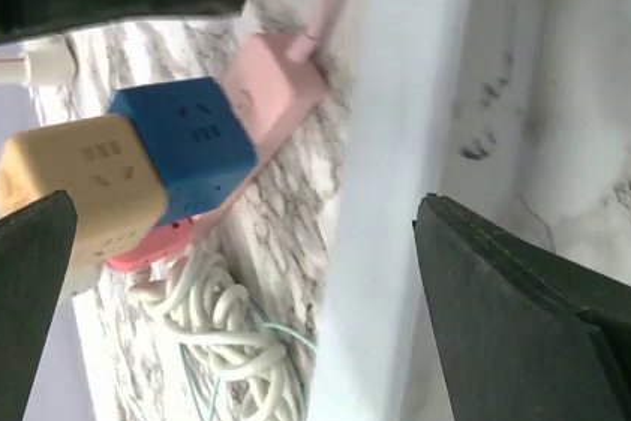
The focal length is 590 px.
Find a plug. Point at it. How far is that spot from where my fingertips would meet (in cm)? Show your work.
Where the fingertips would meet: pixel (247, 211), depth ≈ 14.9 cm
Plug: pixel (200, 149), depth ≈ 29.8 cm
Ahead = object depth - fingertip depth = 29.8 - 14.9 = 14.9 cm
Right of the fingertips ≈ -3.0 cm
Down from the fingertips ≈ -1.3 cm
Straight-line distance = √(ahead² + right² + down²) = √(14.9² + (-3.0)² + (-1.3)²) = 15.3 cm
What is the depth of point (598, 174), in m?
0.210
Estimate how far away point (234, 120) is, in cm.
32.0
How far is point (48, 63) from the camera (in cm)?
54.2
